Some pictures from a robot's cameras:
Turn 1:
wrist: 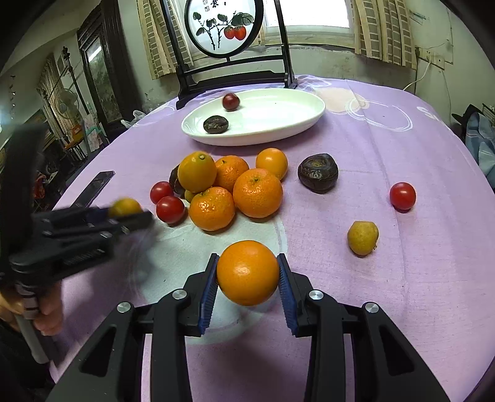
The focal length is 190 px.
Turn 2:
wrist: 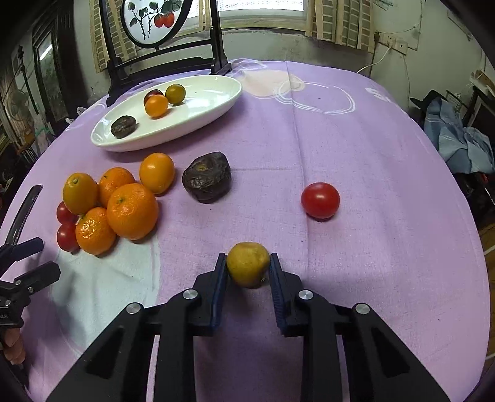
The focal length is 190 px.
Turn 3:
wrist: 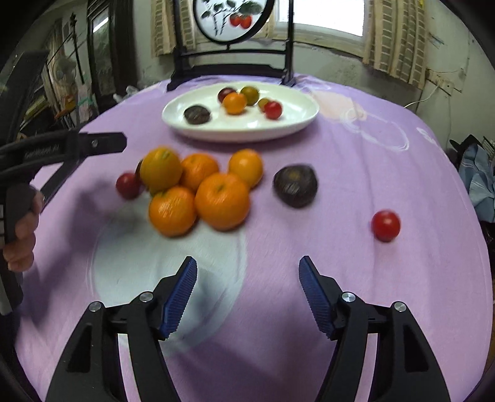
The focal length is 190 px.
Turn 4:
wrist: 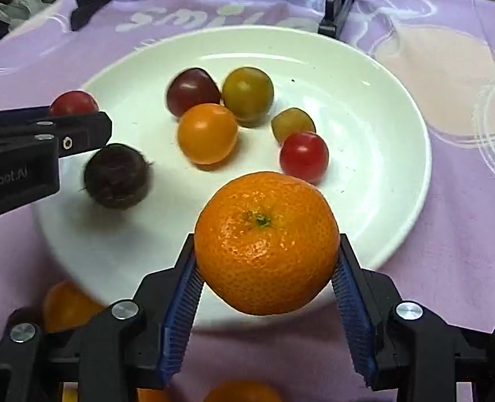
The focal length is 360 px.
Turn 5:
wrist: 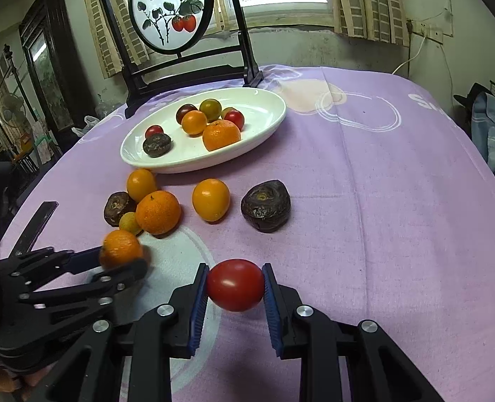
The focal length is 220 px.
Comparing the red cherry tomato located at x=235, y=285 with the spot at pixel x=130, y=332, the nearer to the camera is the spot at pixel x=130, y=332.
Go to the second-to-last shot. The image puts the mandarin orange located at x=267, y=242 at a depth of 9.3 cm.
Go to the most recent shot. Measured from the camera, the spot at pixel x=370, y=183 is 20.2 cm away.
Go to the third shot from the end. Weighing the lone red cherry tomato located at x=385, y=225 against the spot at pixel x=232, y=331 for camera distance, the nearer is the spot at pixel x=232, y=331.
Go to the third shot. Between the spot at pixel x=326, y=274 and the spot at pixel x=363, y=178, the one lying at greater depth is the spot at pixel x=363, y=178.
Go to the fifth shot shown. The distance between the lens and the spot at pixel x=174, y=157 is 28.5 cm.
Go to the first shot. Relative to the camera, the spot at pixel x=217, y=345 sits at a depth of 10.9 cm.
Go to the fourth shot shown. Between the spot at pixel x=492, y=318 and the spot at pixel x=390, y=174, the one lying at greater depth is the spot at pixel x=390, y=174.
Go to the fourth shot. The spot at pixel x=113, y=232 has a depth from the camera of 20.5 cm.
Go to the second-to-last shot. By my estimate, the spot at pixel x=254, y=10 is 36.0 cm from the camera.
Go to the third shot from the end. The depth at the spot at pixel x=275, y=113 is 26.4 cm.
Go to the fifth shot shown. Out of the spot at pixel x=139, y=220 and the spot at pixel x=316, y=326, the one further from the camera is the spot at pixel x=139, y=220.
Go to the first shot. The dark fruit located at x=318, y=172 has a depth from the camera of 17.8 cm.
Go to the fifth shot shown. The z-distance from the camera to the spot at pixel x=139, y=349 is 4.9 cm.
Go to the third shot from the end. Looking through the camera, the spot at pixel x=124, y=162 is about 23.0 cm away.
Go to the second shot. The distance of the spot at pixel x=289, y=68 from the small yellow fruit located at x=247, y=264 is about 48.3 cm.
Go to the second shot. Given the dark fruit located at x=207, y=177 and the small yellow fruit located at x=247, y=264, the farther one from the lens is the dark fruit.
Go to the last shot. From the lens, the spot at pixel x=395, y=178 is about 19.9 cm away.
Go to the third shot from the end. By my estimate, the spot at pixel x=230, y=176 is 15.0 cm from the camera.
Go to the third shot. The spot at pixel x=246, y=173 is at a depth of 17.6 cm.
